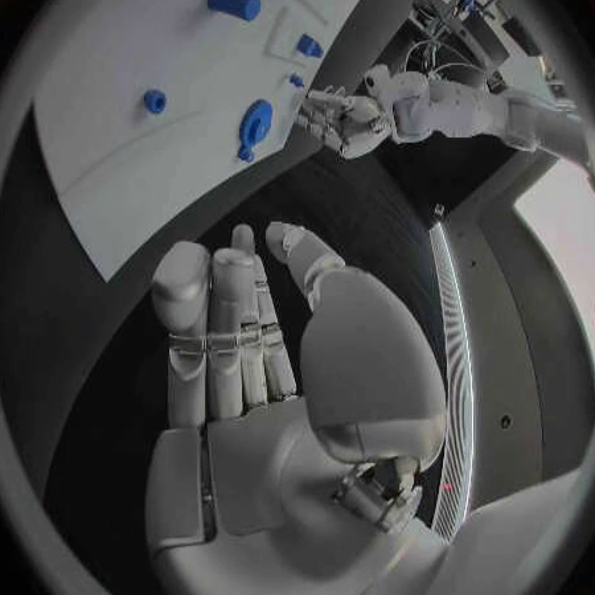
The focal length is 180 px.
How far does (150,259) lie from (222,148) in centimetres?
16.3

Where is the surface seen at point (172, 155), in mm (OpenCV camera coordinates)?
(-126, -114, 131)

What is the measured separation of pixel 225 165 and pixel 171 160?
10.7cm

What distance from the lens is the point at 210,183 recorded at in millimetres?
223

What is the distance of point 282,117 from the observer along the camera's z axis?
0.858 feet

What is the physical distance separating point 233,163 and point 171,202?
4.59 inches

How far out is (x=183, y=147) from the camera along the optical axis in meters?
0.136

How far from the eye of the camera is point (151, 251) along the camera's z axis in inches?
7.88

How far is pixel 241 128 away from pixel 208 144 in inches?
2.16

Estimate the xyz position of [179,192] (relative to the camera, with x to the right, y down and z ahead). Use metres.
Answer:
(-0.144, -0.102, 0.174)

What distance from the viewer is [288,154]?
0.456 m

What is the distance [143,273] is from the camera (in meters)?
0.203

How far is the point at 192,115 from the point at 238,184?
22.4 cm

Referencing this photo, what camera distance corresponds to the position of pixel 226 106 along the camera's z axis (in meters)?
0.147

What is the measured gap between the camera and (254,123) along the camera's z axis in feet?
0.648

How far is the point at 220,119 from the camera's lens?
0.154 meters

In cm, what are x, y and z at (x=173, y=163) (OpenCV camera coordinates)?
(-13.0, -11.2, 13.9)
